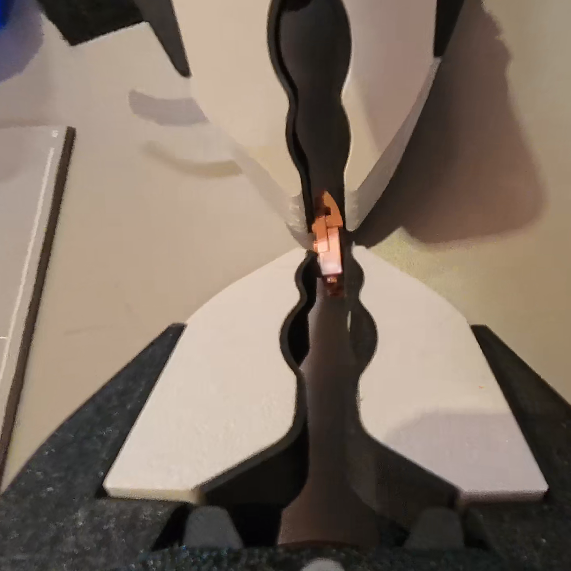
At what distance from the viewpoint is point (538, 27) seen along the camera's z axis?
153mm

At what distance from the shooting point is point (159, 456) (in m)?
0.069

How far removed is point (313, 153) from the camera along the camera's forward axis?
168 mm

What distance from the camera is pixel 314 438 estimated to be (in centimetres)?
14.4

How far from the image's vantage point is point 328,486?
0.139 metres

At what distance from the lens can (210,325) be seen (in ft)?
0.315

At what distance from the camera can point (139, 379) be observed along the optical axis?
0.275 ft

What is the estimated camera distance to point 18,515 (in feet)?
0.207

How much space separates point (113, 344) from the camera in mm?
174

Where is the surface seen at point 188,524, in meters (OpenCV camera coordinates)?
(-0.012, 0.032, 0.060)

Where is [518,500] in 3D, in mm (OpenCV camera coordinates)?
(34, 31, 59)
